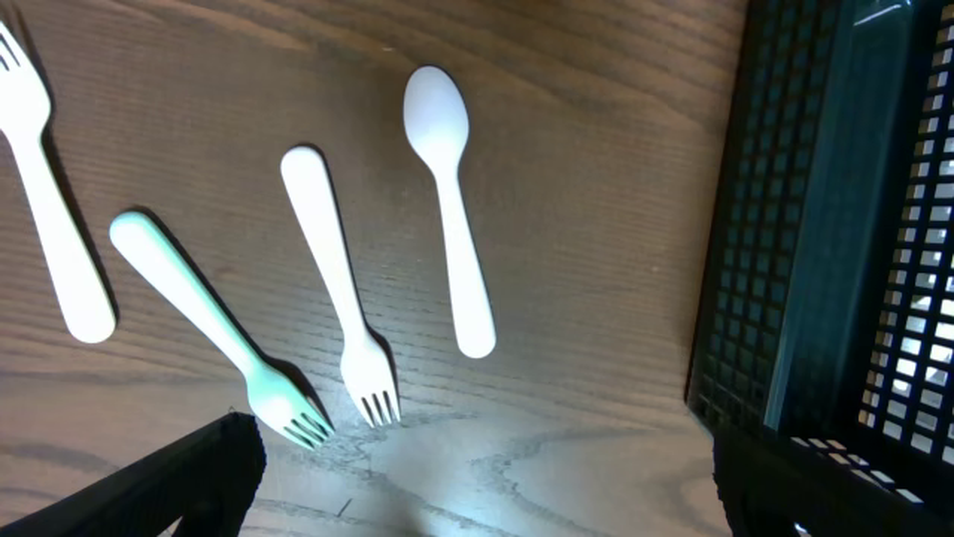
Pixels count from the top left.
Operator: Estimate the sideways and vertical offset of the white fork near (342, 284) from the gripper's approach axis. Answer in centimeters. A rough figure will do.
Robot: left: 8 centimeters, then down: 5 centimeters
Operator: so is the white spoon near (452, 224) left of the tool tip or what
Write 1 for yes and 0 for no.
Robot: 1
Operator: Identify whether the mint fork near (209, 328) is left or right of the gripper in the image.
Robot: left
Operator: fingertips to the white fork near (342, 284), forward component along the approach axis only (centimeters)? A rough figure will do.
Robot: 17 centimeters
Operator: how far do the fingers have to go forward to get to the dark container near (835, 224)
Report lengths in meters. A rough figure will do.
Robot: 0.20 meters
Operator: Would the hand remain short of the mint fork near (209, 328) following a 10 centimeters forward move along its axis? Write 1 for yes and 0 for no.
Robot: 1
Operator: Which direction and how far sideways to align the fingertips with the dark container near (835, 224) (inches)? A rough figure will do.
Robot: right: 8 inches
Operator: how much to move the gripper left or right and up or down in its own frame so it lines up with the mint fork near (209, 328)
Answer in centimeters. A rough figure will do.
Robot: left: 15 centimeters, then down: 7 centimeters
